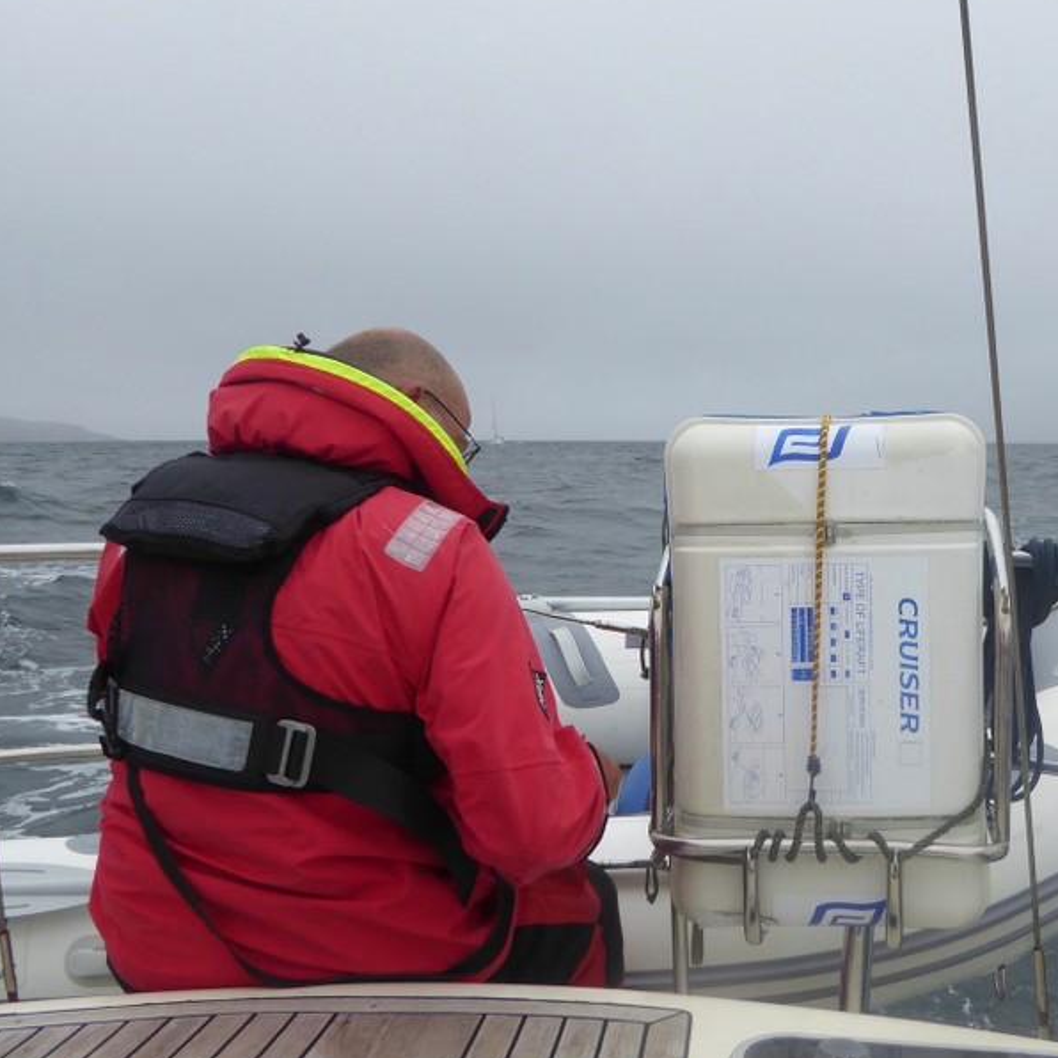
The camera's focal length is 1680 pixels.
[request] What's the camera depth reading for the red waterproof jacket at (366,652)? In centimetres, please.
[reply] 202 cm.
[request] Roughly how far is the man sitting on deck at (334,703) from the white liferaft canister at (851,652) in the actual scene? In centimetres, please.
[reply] 68 cm.
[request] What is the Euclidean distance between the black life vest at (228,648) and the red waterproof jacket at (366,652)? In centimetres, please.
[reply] 17 cm.
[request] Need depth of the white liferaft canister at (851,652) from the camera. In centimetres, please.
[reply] 225 cm.
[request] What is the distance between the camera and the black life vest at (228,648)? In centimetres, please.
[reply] 203 cm.
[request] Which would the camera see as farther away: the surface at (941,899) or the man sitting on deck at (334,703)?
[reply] The surface at (941,899).
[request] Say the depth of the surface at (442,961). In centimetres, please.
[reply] 215 cm.
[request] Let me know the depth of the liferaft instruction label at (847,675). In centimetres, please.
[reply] 226 cm.
